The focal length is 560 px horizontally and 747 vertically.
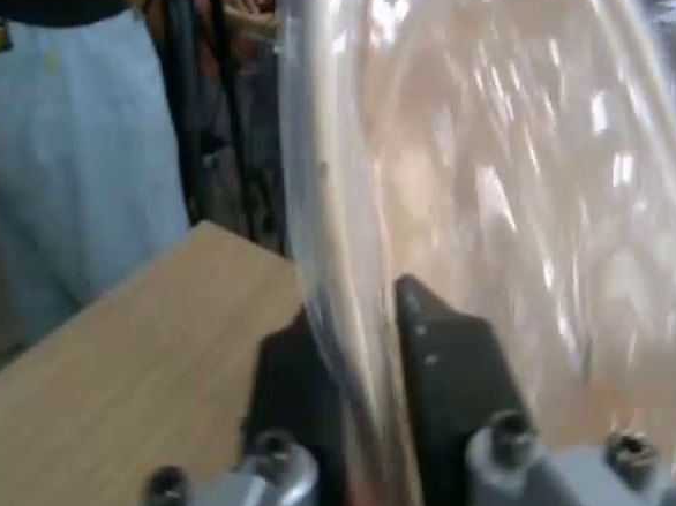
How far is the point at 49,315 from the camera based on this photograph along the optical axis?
1011 millimetres

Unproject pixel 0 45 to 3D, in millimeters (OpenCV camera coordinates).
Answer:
(-445, -205, 743)

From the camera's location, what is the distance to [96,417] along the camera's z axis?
1.425 ft

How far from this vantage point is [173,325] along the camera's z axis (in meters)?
0.515

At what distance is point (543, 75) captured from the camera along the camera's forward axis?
18.8 cm

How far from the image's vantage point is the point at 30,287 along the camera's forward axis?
995 millimetres

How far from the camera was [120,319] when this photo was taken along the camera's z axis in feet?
1.697

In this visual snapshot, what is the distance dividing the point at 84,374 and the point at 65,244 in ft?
1.538

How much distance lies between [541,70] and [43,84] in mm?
740

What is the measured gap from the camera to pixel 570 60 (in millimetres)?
191

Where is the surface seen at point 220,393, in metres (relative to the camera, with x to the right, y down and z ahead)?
(-0.095, 0.088, 0.462)

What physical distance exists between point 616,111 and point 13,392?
17.84 inches

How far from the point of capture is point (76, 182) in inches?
32.54

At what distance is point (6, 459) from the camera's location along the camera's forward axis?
1.320 ft

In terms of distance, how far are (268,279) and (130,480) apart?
0.234 metres

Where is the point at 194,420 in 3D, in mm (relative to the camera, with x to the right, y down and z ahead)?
(-111, 99, 438)

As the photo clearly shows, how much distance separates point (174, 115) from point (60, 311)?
0.339 meters

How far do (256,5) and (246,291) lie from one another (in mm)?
987
